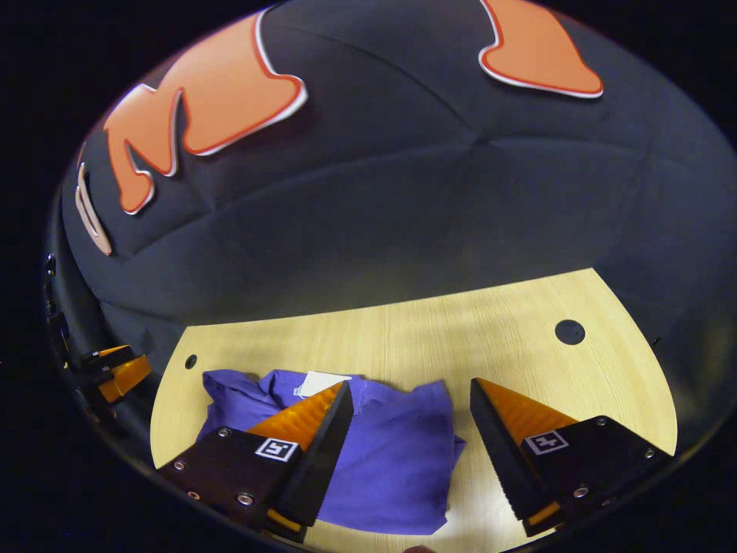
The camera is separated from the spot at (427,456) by 21 cm.
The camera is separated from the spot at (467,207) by 27 cm.
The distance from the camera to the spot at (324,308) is 48 cm.
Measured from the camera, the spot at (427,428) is 25 cm away.
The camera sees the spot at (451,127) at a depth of 19 cm.
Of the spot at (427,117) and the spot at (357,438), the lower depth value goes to the spot at (427,117).
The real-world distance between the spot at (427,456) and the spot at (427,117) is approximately 41 cm.
